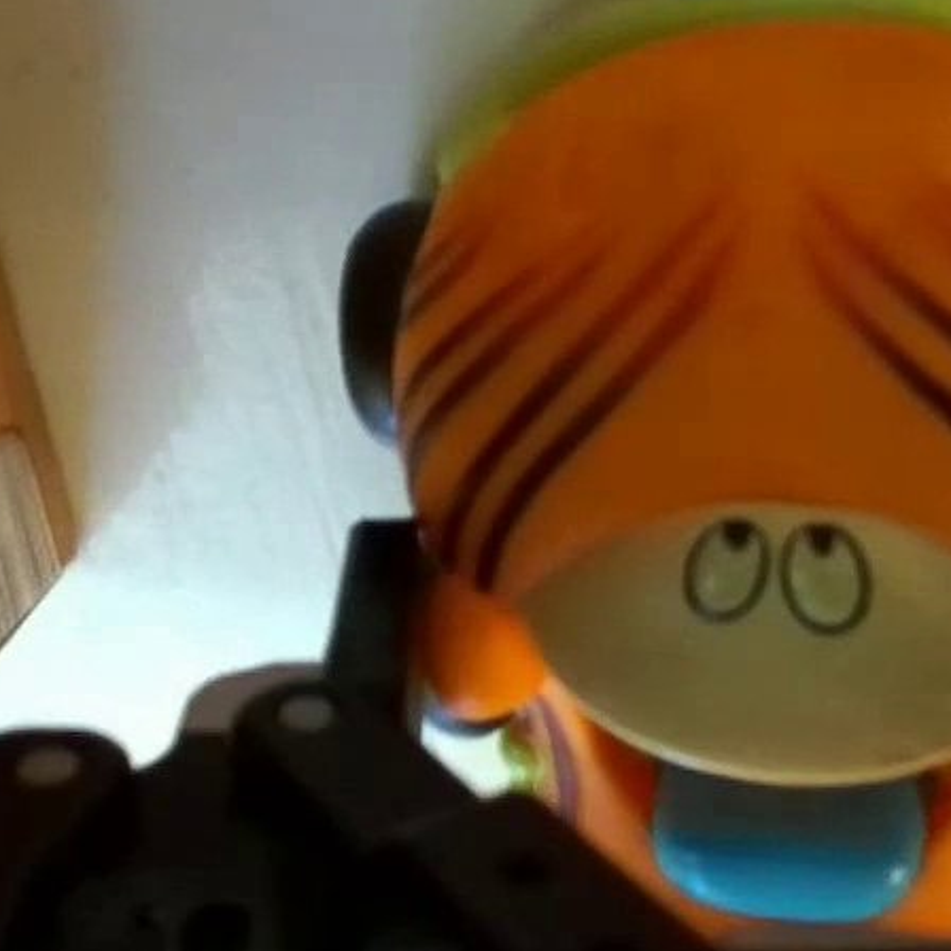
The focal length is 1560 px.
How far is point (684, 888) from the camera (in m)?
0.164
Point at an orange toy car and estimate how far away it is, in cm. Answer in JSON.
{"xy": [809, 321], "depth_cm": 13.4}
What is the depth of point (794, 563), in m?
0.134
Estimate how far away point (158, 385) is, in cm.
21.3
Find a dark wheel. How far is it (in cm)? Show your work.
Location: (385, 240)
Opposite edges: (359, 419), (392, 205)
Span in the image = sqrt((392 - 359)^2 + (419 - 205)^2) = 217 px
Actual span ≈ 2.5 cm
Depth = focal length * actual span / span in the image = 1560 * 2.5 / 217 = 18.0 cm
